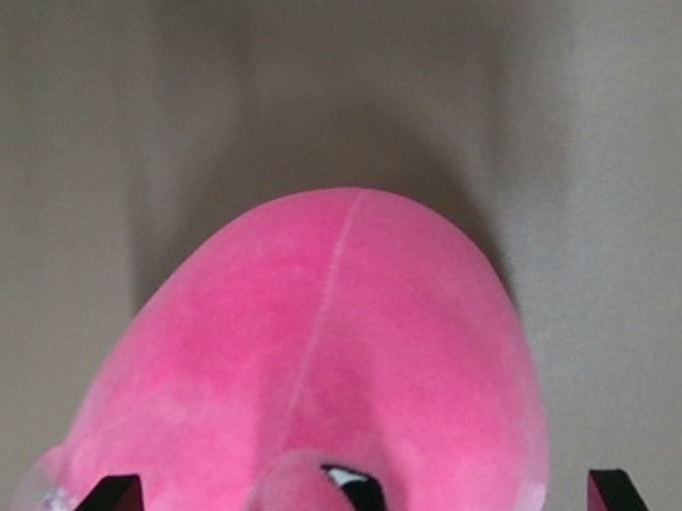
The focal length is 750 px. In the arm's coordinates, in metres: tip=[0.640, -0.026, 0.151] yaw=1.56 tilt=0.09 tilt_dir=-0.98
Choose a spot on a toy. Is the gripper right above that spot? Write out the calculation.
Toy: pixel (337, 364)
Where the gripper would land: (378, 437)
Error right in the image ≈ -0.012 m
Error up in the image ≈ 0.014 m
Image right, in the arm's axes = (cos(yaw), sin(yaw)) = (cos(1.56), sin(1.56)) = (0.011, 1.000)
Image up, in the arm's axes = (-sin(yaw), cos(yaw)) = (-1.000, 0.011)
Move = error right × image right + error up × image up = -0.012 × (0.011, 1.000) + 0.014 × (-1.000, 0.011) = (-0.014, -0.012) m
New position = tip + move = (0.640, -0.026) + (-0.014, -0.012) = (0.626, -0.038) m
Distance to move = √((-0.014)² + (-0.012)²) = 0.018 m
Lined up (within 0.02 m)? 0.018 < 0.02, so yes
